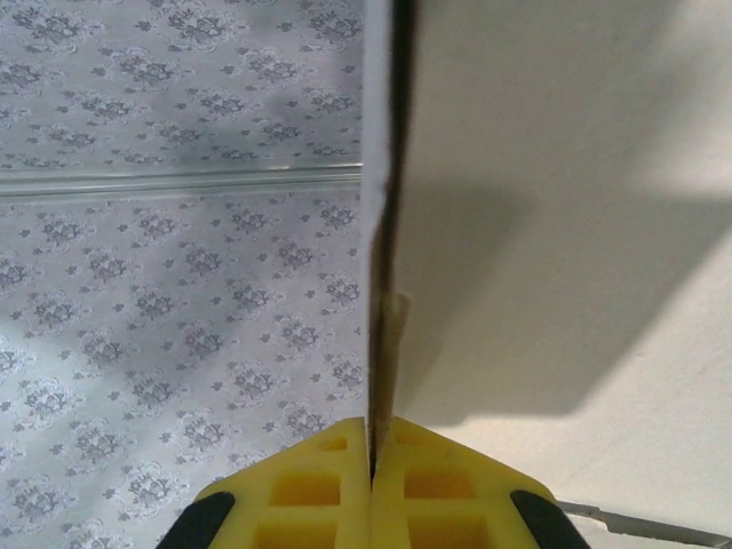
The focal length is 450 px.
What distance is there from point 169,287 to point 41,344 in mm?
174

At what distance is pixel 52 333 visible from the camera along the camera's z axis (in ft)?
1.917

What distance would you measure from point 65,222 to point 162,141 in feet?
0.635

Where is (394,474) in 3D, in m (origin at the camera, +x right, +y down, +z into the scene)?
(0.004, 0.031, 0.070)

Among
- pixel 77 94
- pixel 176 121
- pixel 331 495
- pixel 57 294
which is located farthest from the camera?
pixel 57 294

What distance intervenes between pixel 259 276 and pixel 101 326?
0.217 meters

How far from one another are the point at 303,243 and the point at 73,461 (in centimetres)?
40.1

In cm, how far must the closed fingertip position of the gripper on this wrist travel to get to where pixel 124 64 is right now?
50.7

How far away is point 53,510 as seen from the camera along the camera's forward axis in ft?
1.729

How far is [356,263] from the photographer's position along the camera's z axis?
0.654 meters

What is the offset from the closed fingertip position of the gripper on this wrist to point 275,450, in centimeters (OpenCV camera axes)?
(-12.0, 18.9, 47.8)

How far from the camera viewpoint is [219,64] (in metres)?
0.466

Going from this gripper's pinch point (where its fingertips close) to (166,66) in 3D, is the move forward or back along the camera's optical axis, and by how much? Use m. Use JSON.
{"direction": "forward", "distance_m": 0.369}

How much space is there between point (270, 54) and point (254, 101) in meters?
0.079

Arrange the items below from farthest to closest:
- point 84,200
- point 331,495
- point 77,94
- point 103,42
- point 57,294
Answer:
point 84,200
point 57,294
point 77,94
point 103,42
point 331,495

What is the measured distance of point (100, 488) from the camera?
0.538m

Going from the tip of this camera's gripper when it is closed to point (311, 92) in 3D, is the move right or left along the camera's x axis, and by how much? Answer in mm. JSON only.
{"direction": "left", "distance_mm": 66}

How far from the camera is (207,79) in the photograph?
0.486 m

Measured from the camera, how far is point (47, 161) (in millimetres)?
599

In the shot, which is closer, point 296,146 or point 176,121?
point 176,121

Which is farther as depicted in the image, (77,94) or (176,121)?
(176,121)

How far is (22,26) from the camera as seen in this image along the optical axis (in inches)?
15.90

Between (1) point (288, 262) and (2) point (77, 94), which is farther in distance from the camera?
(1) point (288, 262)

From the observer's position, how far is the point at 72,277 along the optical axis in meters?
0.607

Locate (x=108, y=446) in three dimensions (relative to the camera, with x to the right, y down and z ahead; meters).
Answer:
(-0.324, 0.214, 0.552)

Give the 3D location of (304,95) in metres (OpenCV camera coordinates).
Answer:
(-0.074, -0.211, 0.524)

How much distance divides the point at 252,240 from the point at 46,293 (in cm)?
28.2
